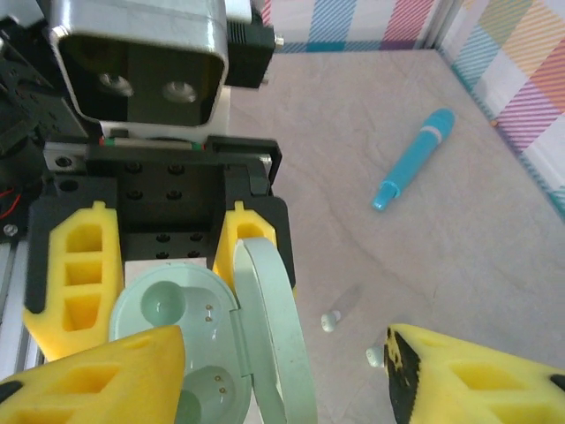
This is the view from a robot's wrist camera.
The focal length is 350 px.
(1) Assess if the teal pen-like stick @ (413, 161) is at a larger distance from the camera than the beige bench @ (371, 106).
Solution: No.
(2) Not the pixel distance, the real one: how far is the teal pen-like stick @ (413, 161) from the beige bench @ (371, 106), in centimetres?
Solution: Approx. 16.0 cm.
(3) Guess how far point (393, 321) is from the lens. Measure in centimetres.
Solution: Approx. 41.0 cm.
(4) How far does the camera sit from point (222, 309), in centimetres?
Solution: Approx. 11.2 cm.
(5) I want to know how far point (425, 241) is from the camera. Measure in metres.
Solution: Approx. 0.477 m.
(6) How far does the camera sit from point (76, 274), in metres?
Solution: Approx. 0.112 m.
